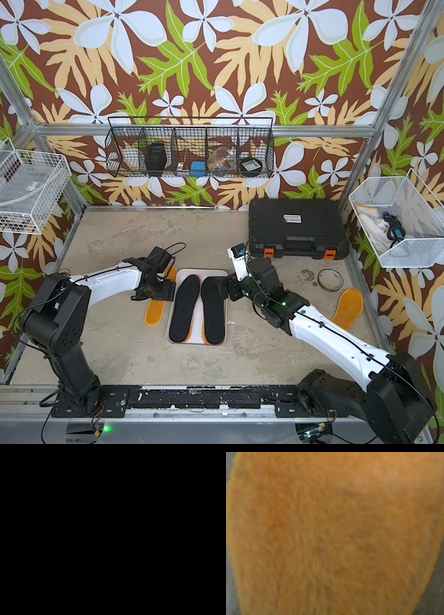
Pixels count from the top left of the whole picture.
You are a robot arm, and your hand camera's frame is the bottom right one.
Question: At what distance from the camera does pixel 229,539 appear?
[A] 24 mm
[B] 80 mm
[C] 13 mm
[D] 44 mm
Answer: [B]

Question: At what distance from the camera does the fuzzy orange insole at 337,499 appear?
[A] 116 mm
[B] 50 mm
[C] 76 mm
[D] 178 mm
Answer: [C]

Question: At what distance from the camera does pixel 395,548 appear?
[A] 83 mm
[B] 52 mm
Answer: [A]

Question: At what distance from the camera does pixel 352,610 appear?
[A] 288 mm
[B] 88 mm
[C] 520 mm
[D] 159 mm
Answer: [B]

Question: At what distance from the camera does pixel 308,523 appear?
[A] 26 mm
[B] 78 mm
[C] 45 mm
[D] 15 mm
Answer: [B]

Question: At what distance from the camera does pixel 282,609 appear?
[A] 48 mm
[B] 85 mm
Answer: [B]

